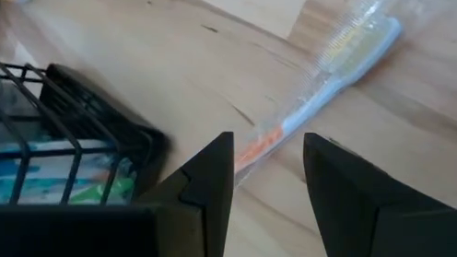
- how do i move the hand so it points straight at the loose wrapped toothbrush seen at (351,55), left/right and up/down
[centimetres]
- Right: 3.8 centimetres, up: 2.5 centimetres
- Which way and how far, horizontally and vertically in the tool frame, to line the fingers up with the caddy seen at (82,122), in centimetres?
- Left: 10.8 centimetres, down: 2.5 centimetres
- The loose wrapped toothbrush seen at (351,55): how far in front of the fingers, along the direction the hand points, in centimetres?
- 3.2 centimetres
